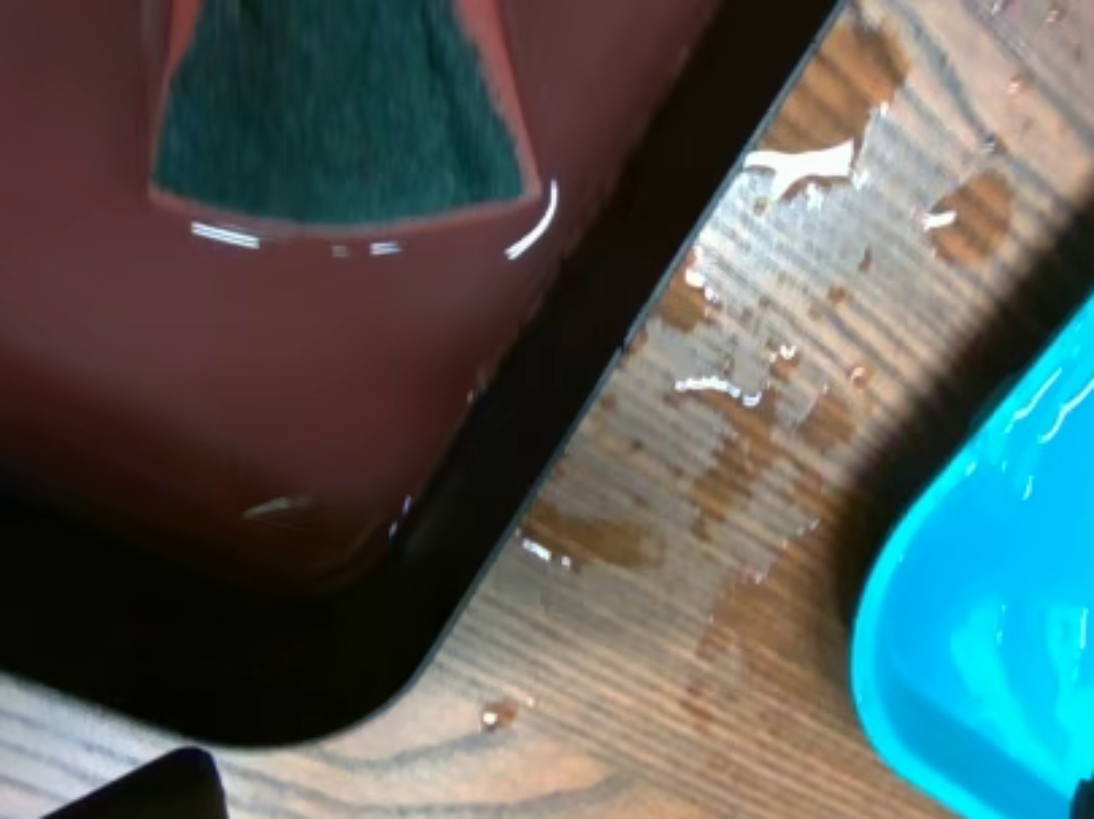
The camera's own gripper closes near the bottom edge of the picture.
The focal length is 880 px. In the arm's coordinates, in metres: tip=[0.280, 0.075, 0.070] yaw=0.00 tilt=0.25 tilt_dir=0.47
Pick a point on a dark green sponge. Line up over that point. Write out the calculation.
Dark green sponge: at (339, 112)
Where the gripper would land: (551, 523)
Offset right in the image ~ -0.029 m
Offset up in the image ~ 0.071 m
Image right, in the arm's axes = (cos(yaw), sin(yaw)) = (cos(0.00), sin(0.00)) = (1.000, 0.000)
Image up, in the arm's axes = (-sin(yaw), cos(yaw)) = (0.000, 1.000)
Move = offset right * image right + offset up * image up = -0.029 * (1.000, 0.000) + 0.071 * (0.000, 1.000) = (-0.029, 0.071) m
Goal = tip + move = (0.280, 0.075) + (-0.029, 0.071) = (0.251, 0.146) m
Distance to move = sqrt((-0.029)**2 + 0.071**2) = 0.077 m
Lined up before moving (within 0.02 m)? 0.077 >= 0.02, so no
